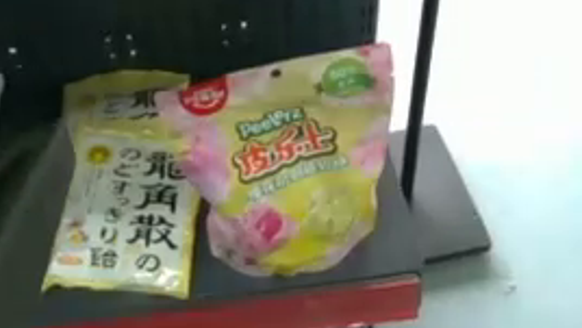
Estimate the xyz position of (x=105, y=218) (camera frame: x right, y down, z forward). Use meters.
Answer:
(-0.166, 0.050, 0.642)

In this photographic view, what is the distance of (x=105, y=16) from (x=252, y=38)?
0.159 meters

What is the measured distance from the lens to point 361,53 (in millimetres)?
503

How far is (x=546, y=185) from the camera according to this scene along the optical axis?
1334 millimetres

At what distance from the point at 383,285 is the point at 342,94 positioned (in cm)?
19.2

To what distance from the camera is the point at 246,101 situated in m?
0.515

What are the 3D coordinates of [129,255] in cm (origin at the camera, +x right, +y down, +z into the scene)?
(-14.0, 8.0, 62.2)

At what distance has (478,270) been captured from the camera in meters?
1.235

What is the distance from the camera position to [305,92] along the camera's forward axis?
0.518 metres

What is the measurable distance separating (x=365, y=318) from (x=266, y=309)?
0.299 ft

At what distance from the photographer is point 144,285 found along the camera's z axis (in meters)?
0.611

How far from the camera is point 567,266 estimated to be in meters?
1.236

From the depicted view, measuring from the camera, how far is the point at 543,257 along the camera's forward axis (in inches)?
49.16

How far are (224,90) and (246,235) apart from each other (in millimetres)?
136

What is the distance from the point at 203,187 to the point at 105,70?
303 millimetres

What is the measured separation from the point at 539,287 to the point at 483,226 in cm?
14.0

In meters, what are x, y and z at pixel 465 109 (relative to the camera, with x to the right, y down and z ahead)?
(0.355, -0.108, 1.442)

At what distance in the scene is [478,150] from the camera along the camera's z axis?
4.547ft
